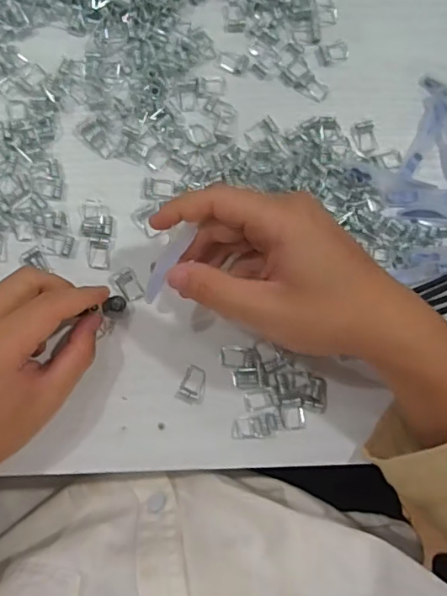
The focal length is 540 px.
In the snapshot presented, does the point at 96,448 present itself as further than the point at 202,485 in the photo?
No

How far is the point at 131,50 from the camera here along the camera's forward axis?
388 millimetres

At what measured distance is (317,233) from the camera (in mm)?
289

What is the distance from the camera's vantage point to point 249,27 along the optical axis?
0.41 m

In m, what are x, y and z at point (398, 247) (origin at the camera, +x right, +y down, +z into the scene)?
(0.125, -0.038, 0.404)

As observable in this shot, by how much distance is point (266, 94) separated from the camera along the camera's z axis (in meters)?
0.41

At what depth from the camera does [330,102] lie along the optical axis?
1.365 ft

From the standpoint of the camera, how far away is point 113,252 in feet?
1.25

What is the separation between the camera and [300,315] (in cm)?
29.8

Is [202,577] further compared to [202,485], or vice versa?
[202,485]

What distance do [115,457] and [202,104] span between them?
10.34 inches

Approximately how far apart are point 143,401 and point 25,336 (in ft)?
0.35

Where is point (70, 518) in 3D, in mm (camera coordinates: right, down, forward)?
(-122, 171, 426)

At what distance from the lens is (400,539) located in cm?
47.5

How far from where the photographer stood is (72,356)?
338 millimetres

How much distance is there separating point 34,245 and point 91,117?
0.341ft

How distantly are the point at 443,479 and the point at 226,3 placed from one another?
365 mm

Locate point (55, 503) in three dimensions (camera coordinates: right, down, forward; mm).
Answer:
(-135, 162, 430)

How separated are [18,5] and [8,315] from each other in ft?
0.80

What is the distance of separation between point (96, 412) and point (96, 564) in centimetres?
9.8

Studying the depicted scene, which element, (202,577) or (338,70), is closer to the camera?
(202,577)
